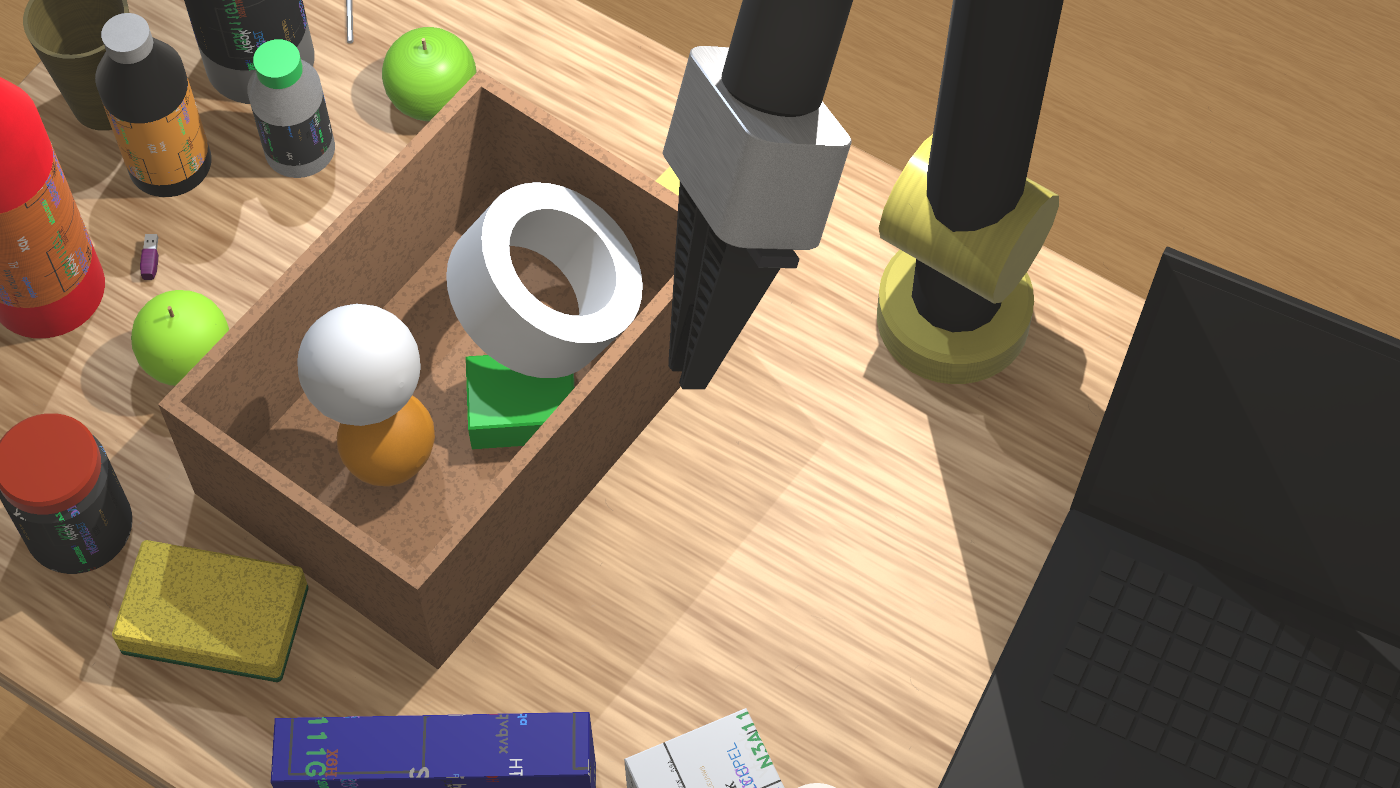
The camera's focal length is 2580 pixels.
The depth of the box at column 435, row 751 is 1.5m.
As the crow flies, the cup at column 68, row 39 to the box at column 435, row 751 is 0.6m.
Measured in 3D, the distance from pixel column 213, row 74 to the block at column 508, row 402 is 0.3m.
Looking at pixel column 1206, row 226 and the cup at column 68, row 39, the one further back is pixel column 1206, row 226.
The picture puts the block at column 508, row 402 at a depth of 1.6m.
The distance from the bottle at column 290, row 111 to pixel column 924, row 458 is 0.5m.
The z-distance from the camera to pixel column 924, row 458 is 1.6m.
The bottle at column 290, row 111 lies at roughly 1.7m from the camera.
